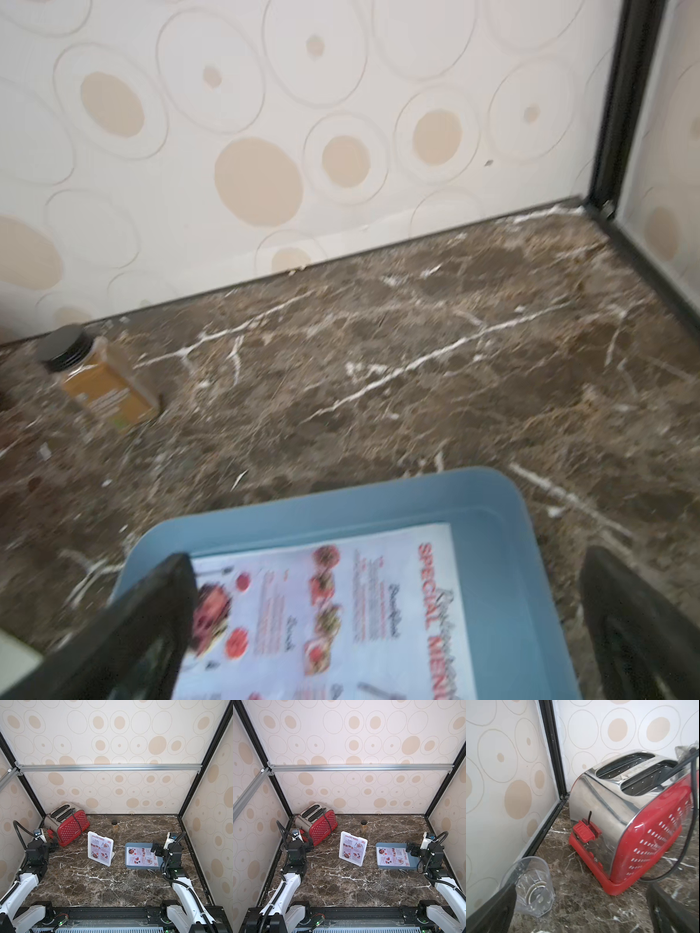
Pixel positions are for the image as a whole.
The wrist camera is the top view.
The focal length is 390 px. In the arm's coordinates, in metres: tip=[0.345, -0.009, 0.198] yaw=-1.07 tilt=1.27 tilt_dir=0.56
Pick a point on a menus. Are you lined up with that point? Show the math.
Menus: pixel (350, 611)
Going straight down, the gripper lands at: (449, 692)
Offset right in the picture ≈ -0.059 m
Offset up in the picture ≈ 0.038 m
Picture right, in the arm's axes = (cos(yaw), sin(yaw)) = (cos(-1.07), sin(-1.07)) = (0.480, -0.877)
Picture up, in the arm's axes = (-sin(yaw), cos(yaw)) = (0.877, 0.480)
Move = offset right · picture right + offset up · picture up = -0.059 · (0.480, -0.877) + 0.038 · (0.877, 0.480) = (0.005, 0.070) m
New position = tip + move = (0.345, -0.009) + (0.005, 0.070) = (0.350, 0.061) m
Distance to move = √(0.005² + 0.070²) = 0.070 m
Lined up (within 0.02 m)? 0.070 ≥ 0.02, so no
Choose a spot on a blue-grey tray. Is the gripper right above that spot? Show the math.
Blue-grey tray: pixel (496, 503)
Going straight down, the gripper lands at: (449, 692)
Offset right in the picture ≈ 0.043 m
Offset up in the picture ≈ 0.091 m
Picture right, in the arm's axes = (cos(yaw), sin(yaw)) = (cos(-1.07), sin(-1.07)) = (0.480, -0.877)
Picture up, in the arm's axes = (-sin(yaw), cos(yaw)) = (0.877, 0.480)
Move = offset right · picture right + offset up · picture up = 0.043 · (0.480, -0.877) + 0.091 · (0.877, 0.480) = (0.100, 0.006) m
New position = tip + move = (0.345, -0.009) + (0.100, 0.006) = (0.445, -0.003) m
Distance to move = √(0.100² + 0.006²) = 0.100 m
Lined up (within 0.02 m)? 0.100 ≥ 0.02, so no
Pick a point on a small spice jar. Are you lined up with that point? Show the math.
Small spice jar: pixel (101, 382)
Going straight down, the gripper lands at: (449, 692)
Offset right in the picture ≈ -0.283 m
Offset up in the picture ≈ 0.197 m
Picture right, in the arm's axes = (cos(yaw), sin(yaw)) = (cos(-1.07), sin(-1.07)) = (0.480, -0.877)
Picture up, in the arm's axes = (-sin(yaw), cos(yaw)) = (0.877, 0.480)
Move = offset right · picture right + offset up · picture up = -0.283 · (0.480, -0.877) + 0.197 · (0.877, 0.480) = (0.037, 0.343) m
New position = tip + move = (0.345, -0.009) + (0.037, 0.343) = (0.382, 0.334) m
Distance to move = √(0.037² + 0.343²) = 0.345 m
Lined up (within 0.02 m)? 0.345 ≥ 0.02, so no
